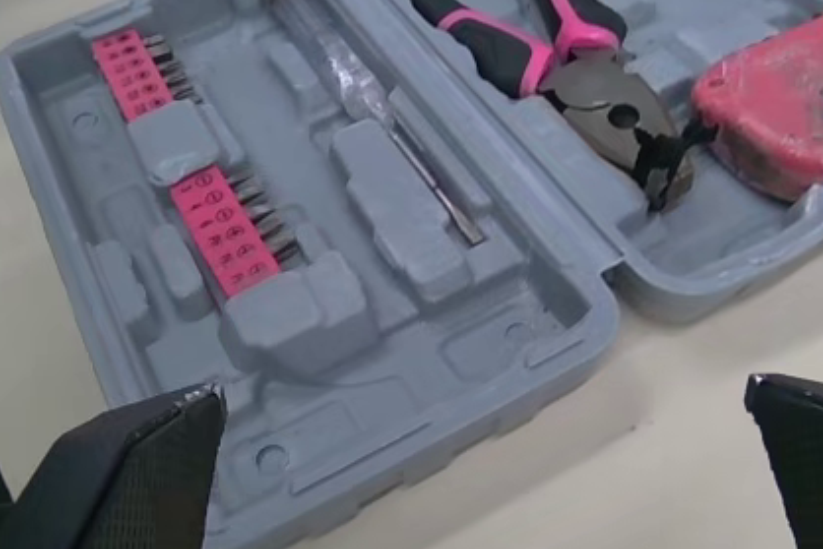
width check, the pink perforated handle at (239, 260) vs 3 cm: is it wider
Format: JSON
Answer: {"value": false}
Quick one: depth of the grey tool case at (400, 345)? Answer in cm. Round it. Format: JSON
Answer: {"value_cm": 20}
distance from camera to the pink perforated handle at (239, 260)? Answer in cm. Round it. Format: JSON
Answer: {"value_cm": 21}
